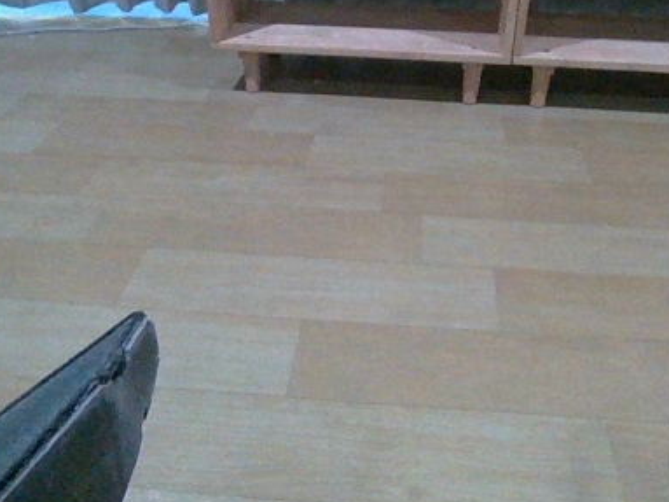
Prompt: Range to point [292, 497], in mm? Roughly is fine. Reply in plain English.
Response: Maybe 681 millimetres.

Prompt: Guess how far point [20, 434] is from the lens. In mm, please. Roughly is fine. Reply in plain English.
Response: I'd say 77 millimetres.

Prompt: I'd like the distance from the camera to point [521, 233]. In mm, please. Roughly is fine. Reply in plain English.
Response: 1016 millimetres.

